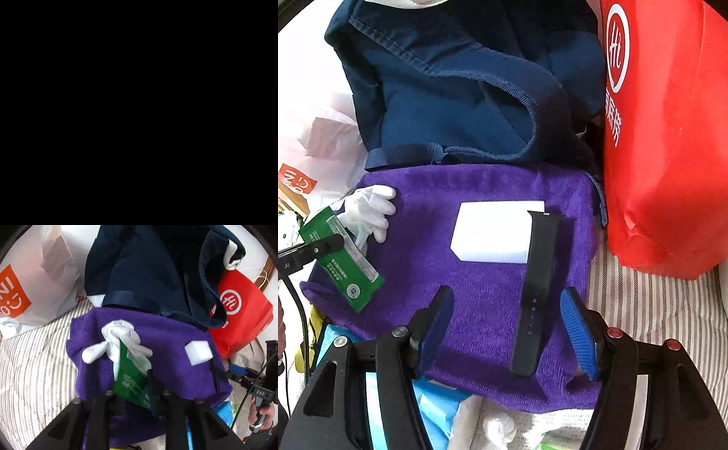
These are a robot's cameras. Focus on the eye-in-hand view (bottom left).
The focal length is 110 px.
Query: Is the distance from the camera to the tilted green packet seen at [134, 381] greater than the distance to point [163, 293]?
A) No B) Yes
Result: A
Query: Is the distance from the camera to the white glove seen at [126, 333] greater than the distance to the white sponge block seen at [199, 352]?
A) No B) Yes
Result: A
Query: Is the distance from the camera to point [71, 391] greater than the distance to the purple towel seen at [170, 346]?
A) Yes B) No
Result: B
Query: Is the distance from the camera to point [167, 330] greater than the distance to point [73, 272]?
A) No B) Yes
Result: B
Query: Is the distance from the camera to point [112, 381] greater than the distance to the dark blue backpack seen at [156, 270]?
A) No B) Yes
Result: A
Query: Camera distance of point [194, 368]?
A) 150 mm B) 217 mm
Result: B
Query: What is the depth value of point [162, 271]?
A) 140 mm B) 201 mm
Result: B
